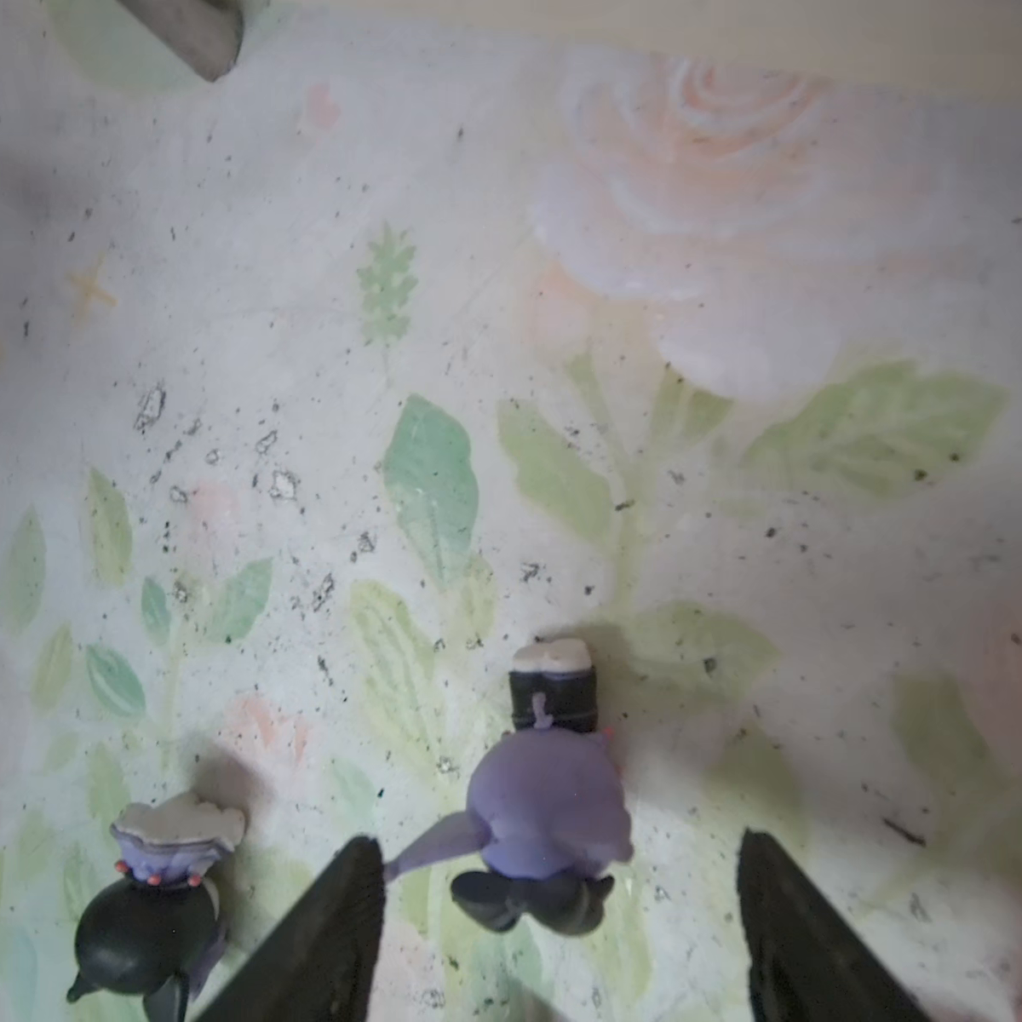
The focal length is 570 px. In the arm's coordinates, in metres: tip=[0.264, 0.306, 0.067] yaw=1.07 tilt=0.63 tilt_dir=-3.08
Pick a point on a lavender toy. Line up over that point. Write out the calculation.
Lavender toy: at (543, 821)
Going straight down, the gripper lands at: (598, 807)
Gap right in the image ≈ -0.009 m
Gap up in the image ≈ -0.002 m
Image right, in the arm's axes = (cos(yaw), sin(yaw)) = (cos(1.07), sin(1.07)) = (0.480, 0.877)
Image up, in the arm's axes = (-sin(yaw), cos(yaw)) = (-0.877, 0.480)
Move = gap right · image right + gap up · image up = -0.009 · (0.480, 0.877) + (-0.002) · (-0.877, 0.480) = (-0.003, -0.009) m
New position = tip + move = (0.264, 0.306) + (-0.003, -0.009) = (0.261, 0.297) m
Length of the move = √((-0.003)² + (-0.009)²) = 0.009 m
Lined up before moving (within 0.02 m)? 0.009 < 0.02, so yes
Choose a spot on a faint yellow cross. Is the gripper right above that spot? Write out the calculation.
Faint yellow cross: at (83, 282)
Going straight down, the gripper lands at: (598, 807)
Gap right in the image ≈ -0.218 m
Gap up in the image ≈ 0.153 m
Image right, in the arm's axes = (cos(yaw), sin(yaw)) = (cos(1.07), sin(1.07)) = (0.480, 0.877)
Image up, in the arm's axes = (-sin(yaw), cos(yaw)) = (-0.877, 0.480)
Move = gap right · image right + gap up · image up = -0.218 · (0.480, 0.877) + 0.153 · (-0.877, 0.480) = (-0.239, -0.118) m
New position = tip + move = (0.264, 0.306) + (-0.239, -0.118) = (0.025, 0.188) m
Length of the move = √((-0.239)² + (-0.118)²) = 0.267 m
Lined up (within 0.02 m)? 0.267 ≥ 0.02, so no
